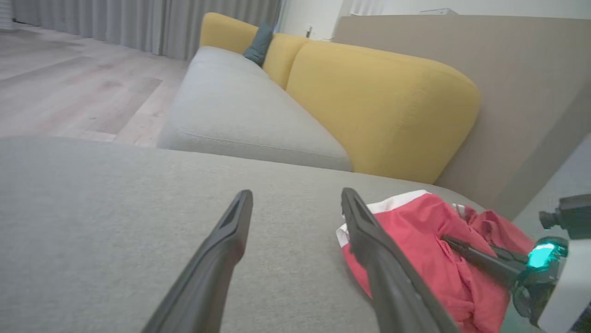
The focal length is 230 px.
more distant of the point at (x=475, y=63) / the point at (x=414, y=225): the point at (x=475, y=63)
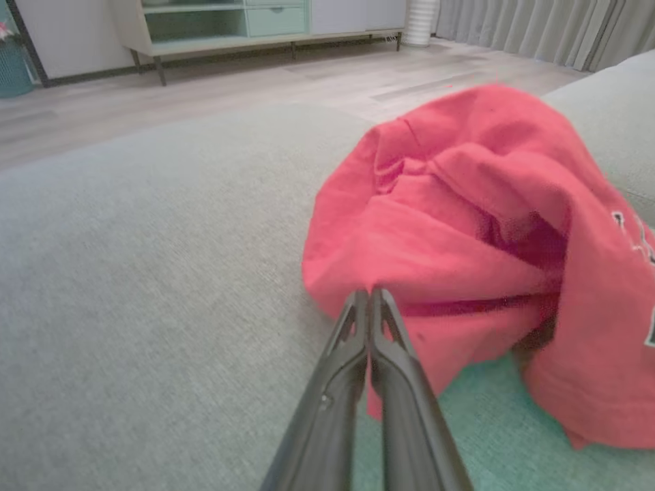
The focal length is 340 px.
more distant of the point at (x=452, y=319) / the point at (x=323, y=292): the point at (x=323, y=292)
